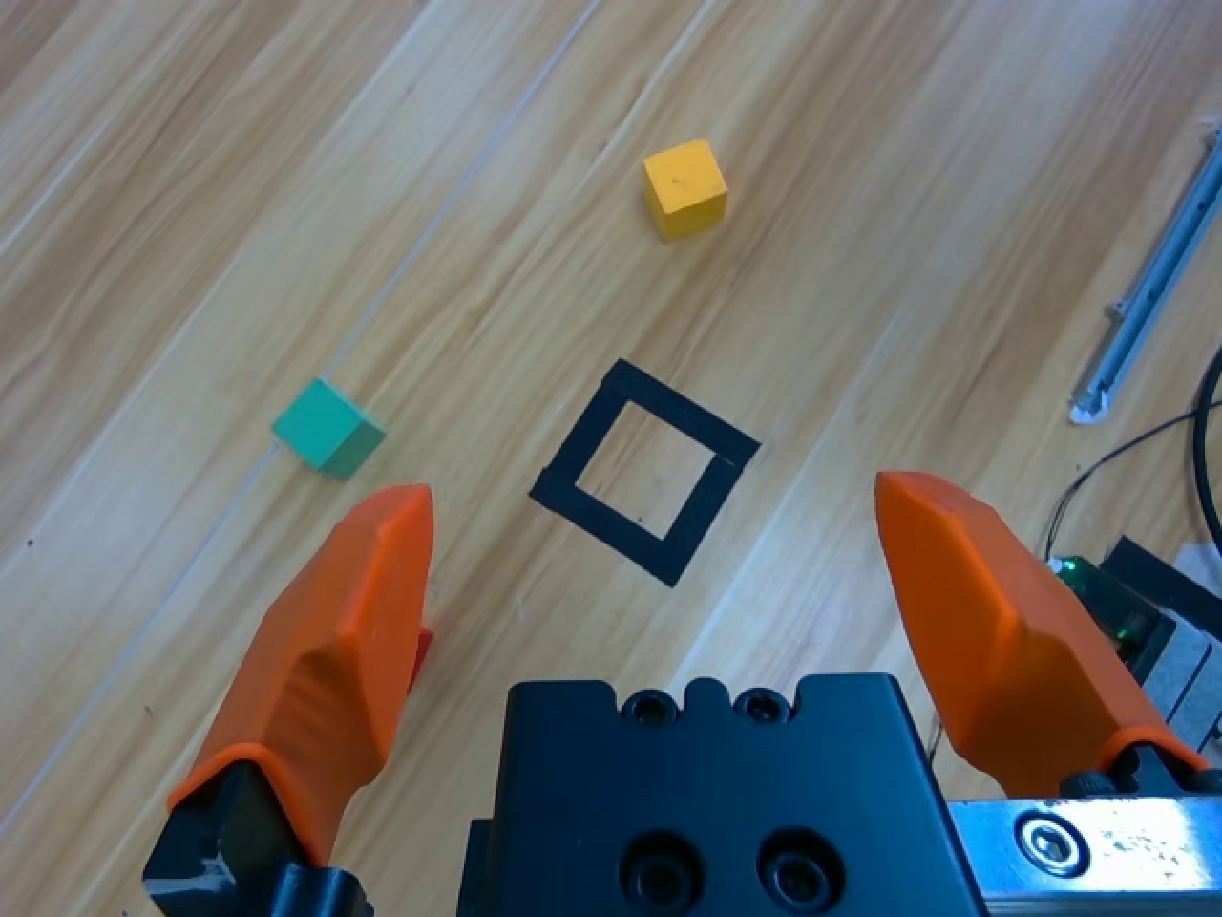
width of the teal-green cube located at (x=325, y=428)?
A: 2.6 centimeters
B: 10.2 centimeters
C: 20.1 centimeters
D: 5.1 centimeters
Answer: D
